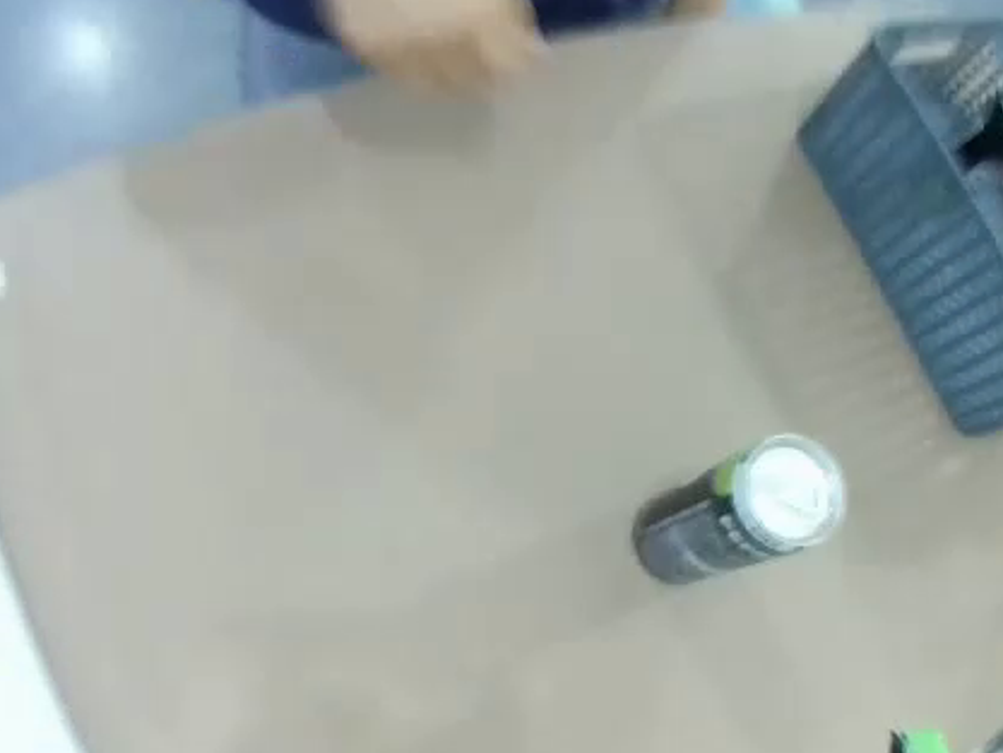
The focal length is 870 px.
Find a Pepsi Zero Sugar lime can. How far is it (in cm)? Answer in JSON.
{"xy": [773, 499], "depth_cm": 40.2}
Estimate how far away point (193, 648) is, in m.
0.415
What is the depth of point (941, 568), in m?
0.594
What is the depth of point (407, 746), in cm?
44.4
